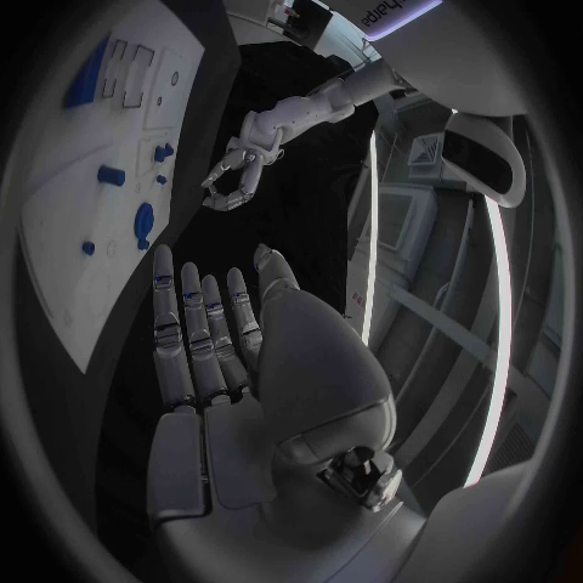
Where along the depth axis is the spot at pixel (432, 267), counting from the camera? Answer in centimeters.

178.5 centimeters

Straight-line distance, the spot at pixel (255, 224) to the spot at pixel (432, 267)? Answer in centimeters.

244.5 centimeters

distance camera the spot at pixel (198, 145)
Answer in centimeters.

41.8 centimeters

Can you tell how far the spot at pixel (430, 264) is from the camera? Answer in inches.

71.8 inches

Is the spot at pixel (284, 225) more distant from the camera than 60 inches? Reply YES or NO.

NO

